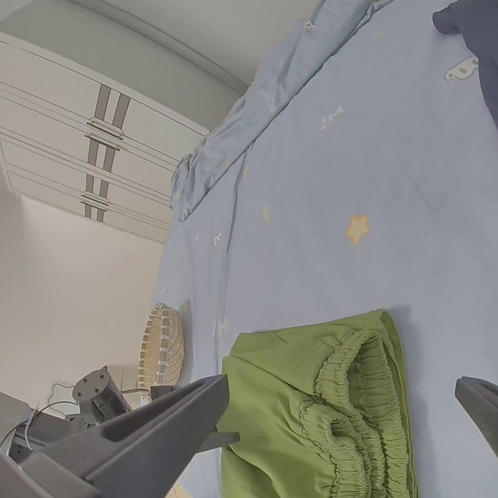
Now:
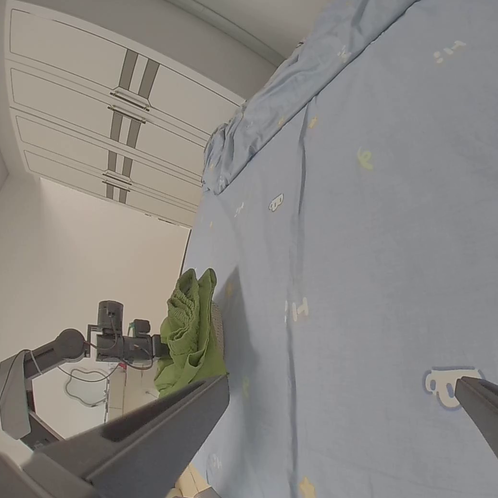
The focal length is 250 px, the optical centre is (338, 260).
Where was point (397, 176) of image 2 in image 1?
[279, 230]
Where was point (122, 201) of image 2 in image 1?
[99, 220]
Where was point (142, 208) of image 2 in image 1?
[119, 226]
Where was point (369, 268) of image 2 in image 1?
[257, 299]
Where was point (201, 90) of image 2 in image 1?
[169, 122]
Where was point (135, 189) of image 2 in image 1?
[111, 209]
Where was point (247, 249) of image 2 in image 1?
[197, 276]
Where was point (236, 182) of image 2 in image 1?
[196, 213]
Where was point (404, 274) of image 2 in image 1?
[273, 305]
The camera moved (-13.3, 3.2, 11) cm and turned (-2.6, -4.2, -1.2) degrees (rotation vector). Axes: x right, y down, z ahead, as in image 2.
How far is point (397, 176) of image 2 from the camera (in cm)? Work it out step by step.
Match in image 1: (279, 230)
Lens distortion: small
Corrected for the turn = (279, 230) rotated by (2.6, 4.2, 1.2) degrees = (298, 218)
Shift in x = 298 − 397 = -99 px
Pixels from centre = 298 − 338 = -40 px
Depth = (focal length × move right − pixels from centre × move ahead) ÷ shift = (250 × (-13.3) − (-40) × 11) ÷ (-99) = (-3325 − (-440)) ÷ (-99) = -2885 ÷ (-99) = 29.1 cm
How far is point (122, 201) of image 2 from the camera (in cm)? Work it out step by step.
Match in image 1: (99, 220)
Lens distortion: too large to triangulate
Depth by eye ≈ 170.5 cm
